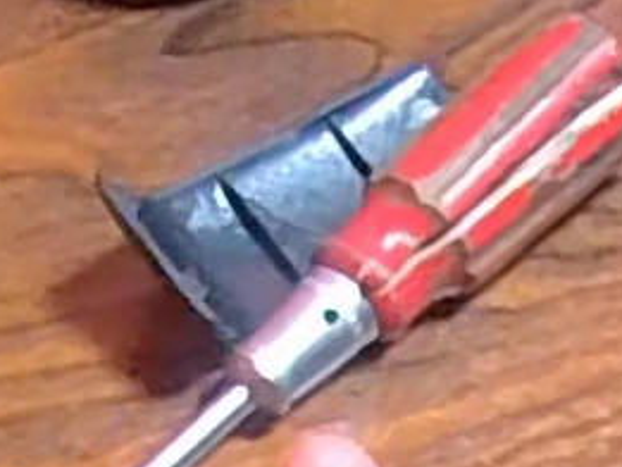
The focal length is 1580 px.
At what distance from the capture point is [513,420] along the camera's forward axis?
0.239 meters

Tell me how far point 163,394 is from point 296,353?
0.94 inches

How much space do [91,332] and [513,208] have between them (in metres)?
0.068

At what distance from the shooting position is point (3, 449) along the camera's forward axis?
0.773 ft

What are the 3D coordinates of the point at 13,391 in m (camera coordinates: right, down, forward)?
(-0.045, 0.024, 0.242)

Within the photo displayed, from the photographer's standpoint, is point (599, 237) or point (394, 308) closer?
point (394, 308)

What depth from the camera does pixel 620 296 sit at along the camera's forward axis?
0.254 metres

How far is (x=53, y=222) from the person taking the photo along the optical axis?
0.265 m

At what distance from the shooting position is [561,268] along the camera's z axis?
258 millimetres

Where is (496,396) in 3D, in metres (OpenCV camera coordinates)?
(0.029, 0.025, 0.242)

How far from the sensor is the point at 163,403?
9.44 inches

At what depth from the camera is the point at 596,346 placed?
0.812 ft

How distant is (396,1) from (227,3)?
32 millimetres

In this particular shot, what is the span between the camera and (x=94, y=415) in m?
0.239

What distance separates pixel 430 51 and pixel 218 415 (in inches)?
3.77

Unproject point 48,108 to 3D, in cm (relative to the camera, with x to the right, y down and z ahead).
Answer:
(-4.6, -2.2, 28.3)

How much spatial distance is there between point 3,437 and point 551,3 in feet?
0.442

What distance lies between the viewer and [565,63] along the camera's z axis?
0.251 m

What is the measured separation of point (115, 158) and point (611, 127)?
3.35 inches
